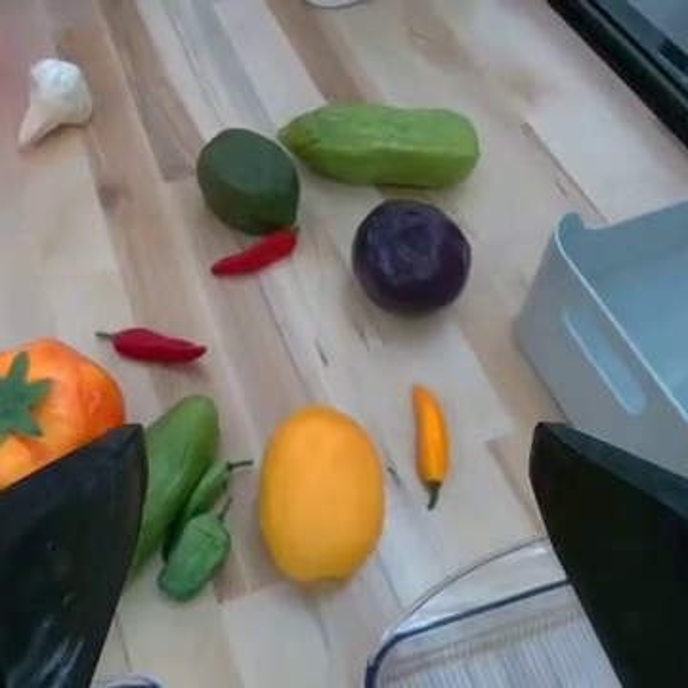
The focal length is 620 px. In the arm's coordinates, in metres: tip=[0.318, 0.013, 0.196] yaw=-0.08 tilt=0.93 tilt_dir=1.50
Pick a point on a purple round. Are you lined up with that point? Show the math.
Purple round: at (409, 253)
Going straight down, the gripper lands at: (316, 628)
Error right in the picture: about 0.052 m
Error up in the picture: about 0.173 m
Picture right, in the arm's axes = (cos(yaw), sin(yaw)) = (cos(-0.08), sin(-0.08)) = (0.997, -0.080)
Picture up, in the arm's axes = (-sin(yaw), cos(yaw)) = (0.080, 0.997)
Move = error right * picture right + error up * picture up = 0.052 * (0.997, -0.080) + 0.173 * (0.080, 0.997) = (0.066, 0.168) m
Target = tip + move = (0.318, 0.013) + (0.066, 0.168) = (0.384, 0.181) m
Length of the move = sqrt(0.066^2 + 0.168^2) = 0.180 m
Lined up (within 0.02 m)? 0.180 >= 0.02, so no
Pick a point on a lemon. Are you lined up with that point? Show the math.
Lemon: at (318, 495)
Going straight down, the gripper lands at: (316, 628)
Error right in the picture: about 0.001 m
Error up in the picture: about 0.043 m
Picture right, in the arm's axes = (cos(yaw), sin(yaw)) = (cos(-0.08), sin(-0.08)) = (0.997, -0.080)
Picture up, in the arm's axes = (-sin(yaw), cos(yaw)) = (0.080, 0.997)
Move = error right * picture right + error up * picture up = 0.001 * (0.997, -0.080) + 0.043 * (0.080, 0.997) = (0.004, 0.043) m
Target = tip + move = (0.318, 0.013) + (0.004, 0.043) = (0.322, 0.056) m
Length of the move = sqrt(0.004^2 + 0.043^2) = 0.043 m
Lined up (within 0.02 m)? 0.043 >= 0.02, so no
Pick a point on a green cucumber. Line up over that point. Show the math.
Green cucumber: at (381, 142)
Going straight down, the gripper lands at: (316, 628)
Error right in the picture: about 0.046 m
Error up in the picture: about 0.269 m
Picture right, in the arm's axes = (cos(yaw), sin(yaw)) = (cos(-0.08), sin(-0.08)) = (0.997, -0.080)
Picture up, in the arm's axes = (-sin(yaw), cos(yaw)) = (0.080, 0.997)
Move = error right * picture right + error up * picture up = 0.046 * (0.997, -0.080) + 0.269 * (0.080, 0.997) = (0.067, 0.265) m
Target = tip + move = (0.318, 0.013) + (0.067, 0.265) = (0.385, 0.278) m
Length of the move = sqrt(0.067^2 + 0.265^2) = 0.273 m
Lined up already (within 0.02 m)? 0.273 >= 0.02, so no
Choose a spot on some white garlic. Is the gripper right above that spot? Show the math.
White garlic: at (56, 96)
Going straight down, the gripper lands at: (316, 628)
Error right in the picture: about -0.166 m
Error up in the picture: about 0.318 m
Picture right, in the arm's axes = (cos(yaw), sin(yaw)) = (cos(-0.08), sin(-0.08)) = (0.997, -0.080)
Picture up, in the arm's axes = (-sin(yaw), cos(yaw)) = (0.080, 0.997)
Move = error right * picture right + error up * picture up = -0.166 * (0.997, -0.080) + 0.318 * (0.080, 0.997) = (-0.140, 0.330) m
Target = tip + move = (0.318, 0.013) + (-0.140, 0.330) = (0.178, 0.343) m
Length of the move = sqrt((-0.140)^2 + 0.330^2) = 0.358 m
Lined up (within 0.02 m)? 0.358 >= 0.02, so no
